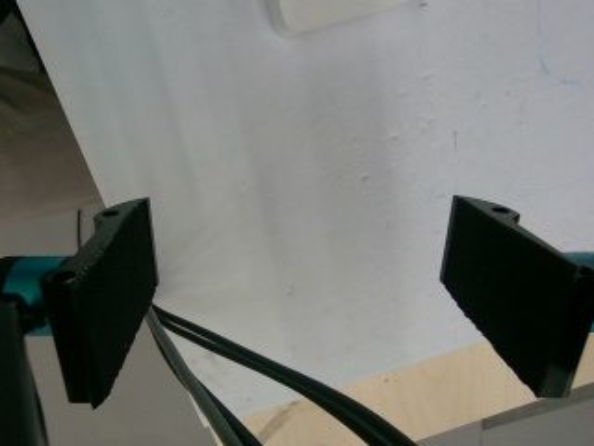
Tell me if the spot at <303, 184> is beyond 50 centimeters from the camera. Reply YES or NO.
NO
